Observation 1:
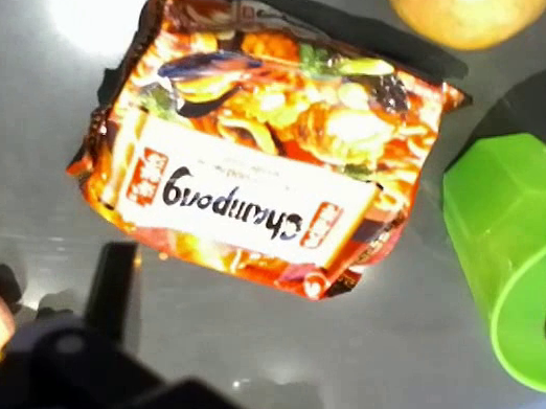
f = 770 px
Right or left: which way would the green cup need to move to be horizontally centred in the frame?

left

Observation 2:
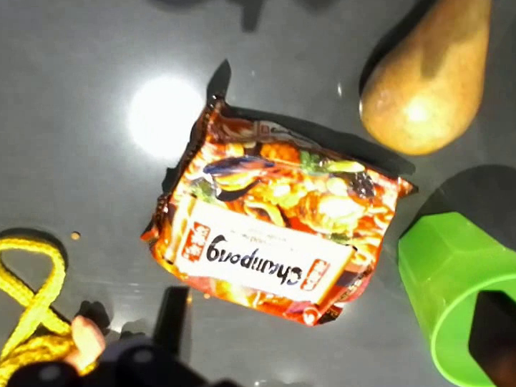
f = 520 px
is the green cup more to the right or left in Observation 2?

right

